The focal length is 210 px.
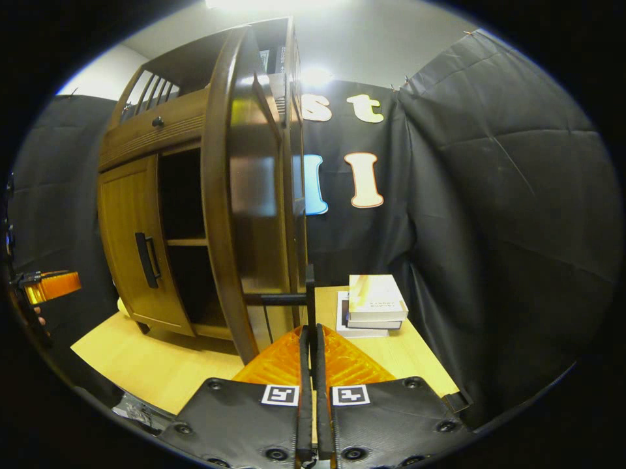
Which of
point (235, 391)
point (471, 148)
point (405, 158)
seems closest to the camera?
point (235, 391)

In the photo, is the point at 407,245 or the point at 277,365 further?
the point at 407,245

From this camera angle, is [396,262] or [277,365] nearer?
[277,365]

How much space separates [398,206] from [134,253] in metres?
1.106

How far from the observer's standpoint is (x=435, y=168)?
779 mm

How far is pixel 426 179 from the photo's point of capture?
84.1 centimetres

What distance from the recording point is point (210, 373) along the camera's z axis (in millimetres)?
381

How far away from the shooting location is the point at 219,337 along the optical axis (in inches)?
17.46

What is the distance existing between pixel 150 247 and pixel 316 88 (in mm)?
1222

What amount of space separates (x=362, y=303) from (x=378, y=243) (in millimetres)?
531

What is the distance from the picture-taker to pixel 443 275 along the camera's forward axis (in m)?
0.781

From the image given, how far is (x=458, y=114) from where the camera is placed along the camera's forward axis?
54.2 centimetres

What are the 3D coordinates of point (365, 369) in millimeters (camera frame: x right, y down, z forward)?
(25, 73, 77)

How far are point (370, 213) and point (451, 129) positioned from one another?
0.618 meters

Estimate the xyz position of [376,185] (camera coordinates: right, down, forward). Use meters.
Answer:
(0.321, -0.279, 0.996)

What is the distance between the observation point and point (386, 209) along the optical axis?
1019 mm

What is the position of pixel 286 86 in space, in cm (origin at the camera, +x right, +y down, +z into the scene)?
(-5.1, -32.9, 30.7)

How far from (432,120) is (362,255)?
84.8 cm

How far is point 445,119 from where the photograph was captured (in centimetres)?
62.1

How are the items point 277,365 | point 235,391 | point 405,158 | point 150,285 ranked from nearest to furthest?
point 235,391
point 277,365
point 150,285
point 405,158

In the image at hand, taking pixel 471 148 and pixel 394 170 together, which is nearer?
pixel 471 148

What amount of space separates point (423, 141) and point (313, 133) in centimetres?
55.7

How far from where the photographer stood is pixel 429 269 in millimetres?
870
